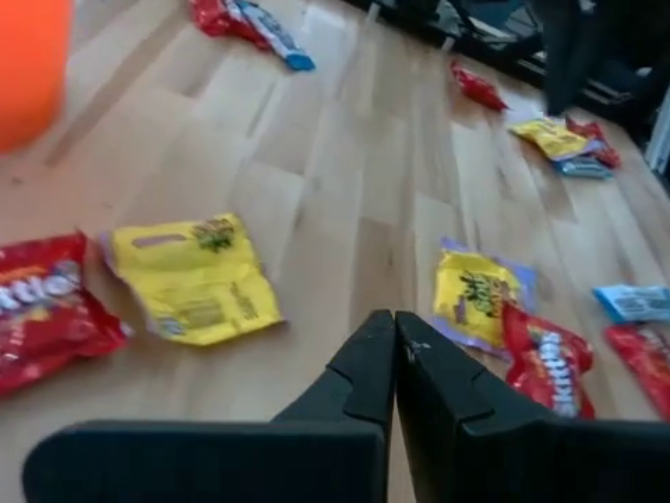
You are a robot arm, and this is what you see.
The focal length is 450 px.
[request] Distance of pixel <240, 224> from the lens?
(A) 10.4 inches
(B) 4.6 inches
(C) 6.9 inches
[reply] A
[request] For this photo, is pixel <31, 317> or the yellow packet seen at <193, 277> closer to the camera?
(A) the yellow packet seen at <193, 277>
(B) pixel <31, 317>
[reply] B
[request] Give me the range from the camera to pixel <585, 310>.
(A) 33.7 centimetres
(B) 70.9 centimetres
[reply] A
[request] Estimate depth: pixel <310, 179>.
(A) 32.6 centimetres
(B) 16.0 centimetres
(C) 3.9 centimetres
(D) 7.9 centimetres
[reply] A
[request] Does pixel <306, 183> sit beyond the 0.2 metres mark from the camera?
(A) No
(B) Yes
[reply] B
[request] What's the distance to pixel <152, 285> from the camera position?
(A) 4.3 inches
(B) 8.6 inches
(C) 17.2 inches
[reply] B
